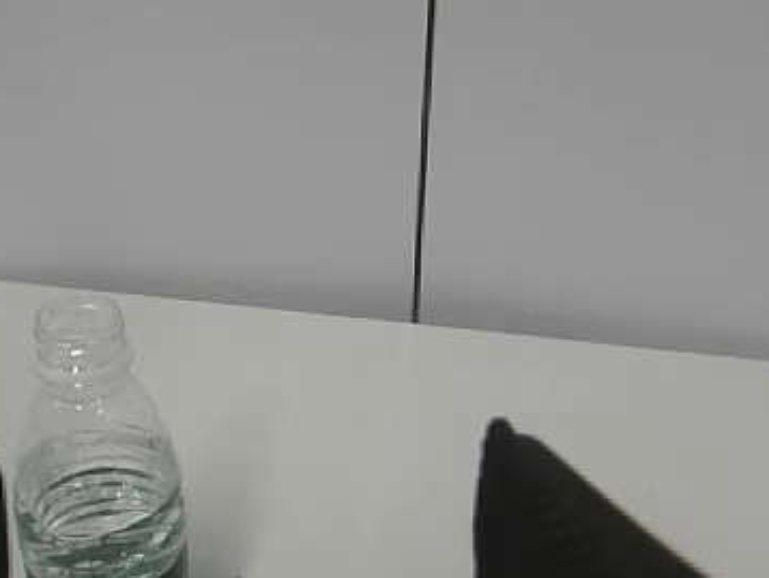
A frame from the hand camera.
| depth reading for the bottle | 35.6 cm. |
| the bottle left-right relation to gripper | Left. |
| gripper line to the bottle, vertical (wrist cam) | 15.5 cm down. |
